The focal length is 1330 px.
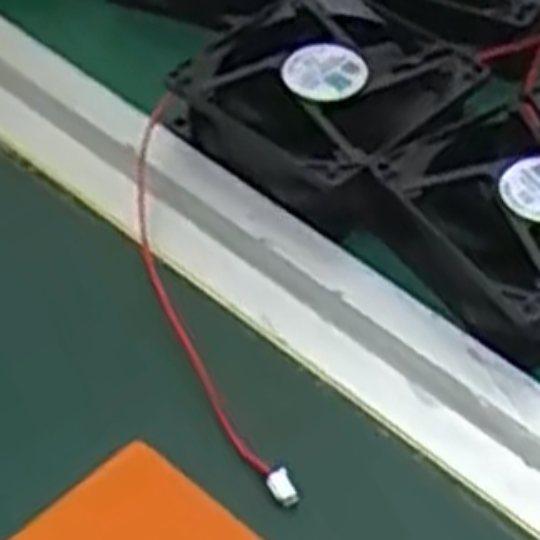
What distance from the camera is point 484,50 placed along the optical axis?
465 mm

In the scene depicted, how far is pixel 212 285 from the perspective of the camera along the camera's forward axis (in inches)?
16.23

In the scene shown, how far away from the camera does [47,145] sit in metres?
0.630

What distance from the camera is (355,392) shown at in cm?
38.1

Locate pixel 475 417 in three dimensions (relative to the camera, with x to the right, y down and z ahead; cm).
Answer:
(5.9, 4.2, 37.6)

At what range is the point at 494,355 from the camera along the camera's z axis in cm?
39.1

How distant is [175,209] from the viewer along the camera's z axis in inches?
17.14

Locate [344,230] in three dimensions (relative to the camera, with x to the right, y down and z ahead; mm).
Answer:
(24, -12, 426)

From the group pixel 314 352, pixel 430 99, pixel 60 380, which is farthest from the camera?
pixel 60 380

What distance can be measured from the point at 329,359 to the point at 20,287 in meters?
0.369

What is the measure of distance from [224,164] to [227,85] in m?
0.026

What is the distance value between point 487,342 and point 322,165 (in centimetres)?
7.8

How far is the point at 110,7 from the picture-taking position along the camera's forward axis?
52.5 centimetres

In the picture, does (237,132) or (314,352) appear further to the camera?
(237,132)

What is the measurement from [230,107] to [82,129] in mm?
115

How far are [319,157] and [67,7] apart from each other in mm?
165

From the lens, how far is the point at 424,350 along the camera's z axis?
0.390 m

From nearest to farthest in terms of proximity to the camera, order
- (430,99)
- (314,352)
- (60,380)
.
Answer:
(314,352) → (430,99) → (60,380)

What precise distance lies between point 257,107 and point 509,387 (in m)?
0.137

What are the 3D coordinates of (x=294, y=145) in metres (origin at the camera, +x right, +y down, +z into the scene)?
(0.008, -0.040, 0.440)

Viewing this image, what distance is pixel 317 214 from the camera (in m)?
0.430

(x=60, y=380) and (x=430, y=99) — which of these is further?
(x=60, y=380)
